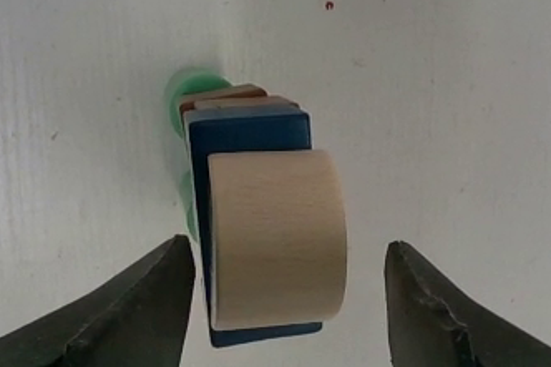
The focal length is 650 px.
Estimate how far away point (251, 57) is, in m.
0.32
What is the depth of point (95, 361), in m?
0.09
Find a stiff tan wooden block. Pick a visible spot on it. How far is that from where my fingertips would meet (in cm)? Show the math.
Where the fingertips would meet: at (288, 253), depth ≈ 14.9 cm
Stiff tan wooden block: at (276, 208), depth ≈ 14.4 cm
Forward = object depth - fingertip depth = 14.4 - 14.9 = -0.5 cm
Right of the fingertips ≈ -0.2 cm
Down from the fingertips ≈ -1.0 cm
Distance = sqrt(forward^2 + right^2 + down^2) = sqrt((-0.5)^2 + (-0.2)^2 + (-1.0)^2) = 1.1 cm
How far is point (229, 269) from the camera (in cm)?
14.1
